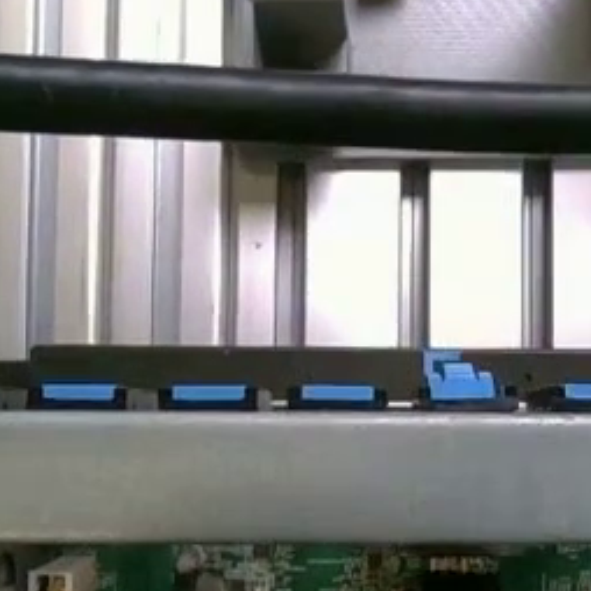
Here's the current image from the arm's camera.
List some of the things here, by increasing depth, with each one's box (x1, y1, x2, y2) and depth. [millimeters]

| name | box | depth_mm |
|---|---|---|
| blue and black clip | [286, 384, 389, 412] | 136 |
| blue and black clip | [158, 384, 270, 412] | 137 |
| blue and black clip | [28, 382, 130, 412] | 139 |
| blue and black clip | [416, 349, 517, 412] | 151 |

